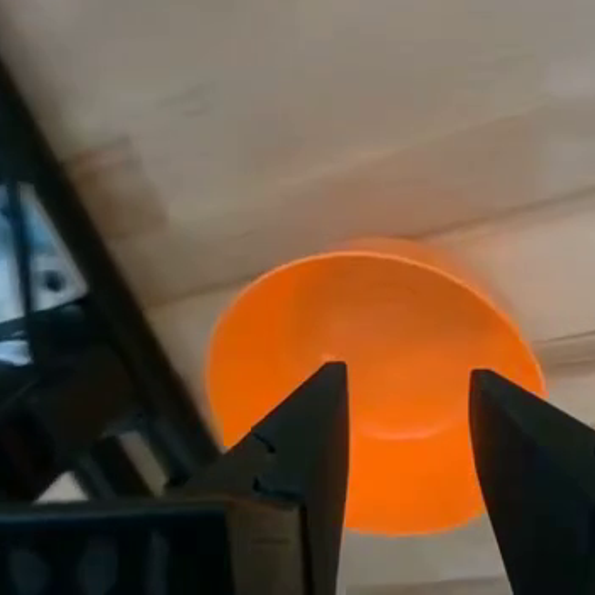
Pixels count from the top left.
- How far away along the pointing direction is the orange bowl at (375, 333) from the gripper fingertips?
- About 10.8 centimetres.
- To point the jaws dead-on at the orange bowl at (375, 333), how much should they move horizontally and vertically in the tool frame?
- Left by 0.6 centimetres / down by 3.5 centimetres.
